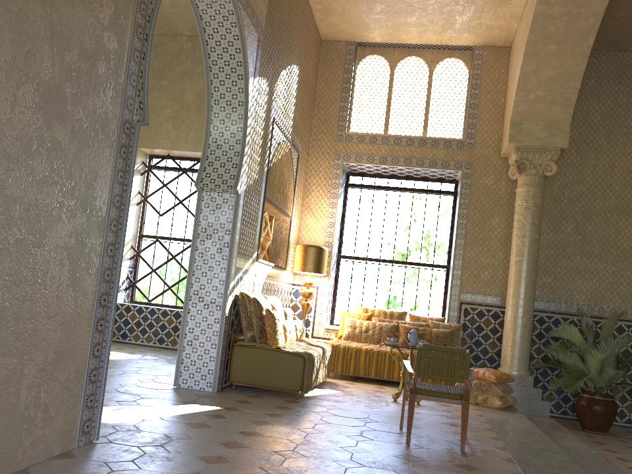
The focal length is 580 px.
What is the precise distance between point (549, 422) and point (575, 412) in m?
2.31

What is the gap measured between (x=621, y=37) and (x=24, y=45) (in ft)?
41.4

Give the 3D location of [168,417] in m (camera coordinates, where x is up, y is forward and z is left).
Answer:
(-2.15, 6.82, 1.76)

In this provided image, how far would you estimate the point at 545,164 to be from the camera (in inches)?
489

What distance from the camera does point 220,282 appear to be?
9.06m

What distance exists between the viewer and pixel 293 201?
42.9 feet

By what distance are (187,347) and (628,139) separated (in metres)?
10.6

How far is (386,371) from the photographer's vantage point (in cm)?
1203

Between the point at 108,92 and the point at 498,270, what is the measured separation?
10170mm

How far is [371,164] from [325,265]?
281 cm

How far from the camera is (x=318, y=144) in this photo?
14.3 meters

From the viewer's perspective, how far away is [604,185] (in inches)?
516

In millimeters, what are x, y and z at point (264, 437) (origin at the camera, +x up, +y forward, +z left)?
(-2236, 6397, 577)

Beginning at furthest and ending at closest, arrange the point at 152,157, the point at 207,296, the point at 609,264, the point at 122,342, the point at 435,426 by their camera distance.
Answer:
the point at 152,157 > the point at 122,342 > the point at 609,264 > the point at 207,296 > the point at 435,426

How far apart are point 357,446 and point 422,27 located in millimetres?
10093

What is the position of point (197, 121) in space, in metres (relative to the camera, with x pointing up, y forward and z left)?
(2.91, 14.90, 2.99)

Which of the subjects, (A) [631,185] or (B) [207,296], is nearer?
(B) [207,296]

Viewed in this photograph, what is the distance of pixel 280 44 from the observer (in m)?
10.8

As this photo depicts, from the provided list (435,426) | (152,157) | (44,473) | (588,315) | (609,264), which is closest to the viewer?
(44,473)

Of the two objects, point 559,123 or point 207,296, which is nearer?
point 207,296

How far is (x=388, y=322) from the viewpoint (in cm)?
1297

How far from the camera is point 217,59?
29.7 feet

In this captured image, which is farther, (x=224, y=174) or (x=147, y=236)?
(x=147, y=236)
